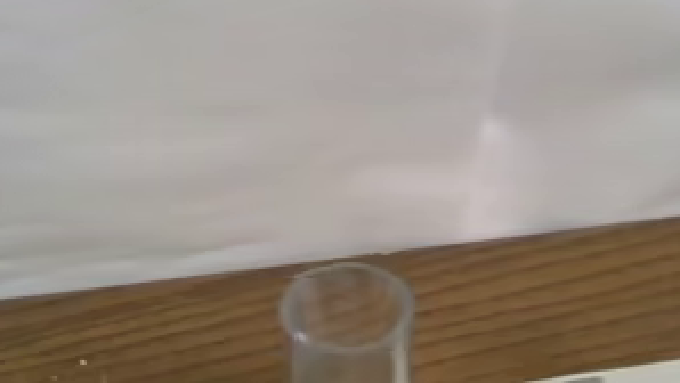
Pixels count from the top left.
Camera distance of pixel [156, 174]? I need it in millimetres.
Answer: roughly 266 millimetres
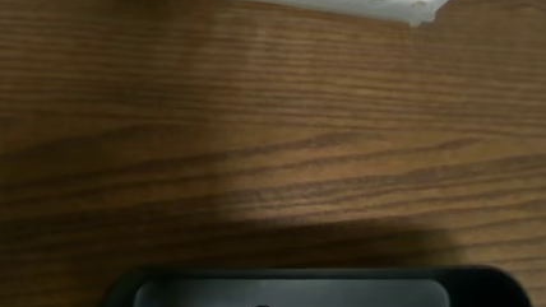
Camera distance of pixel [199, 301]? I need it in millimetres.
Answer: roughly 198 millimetres
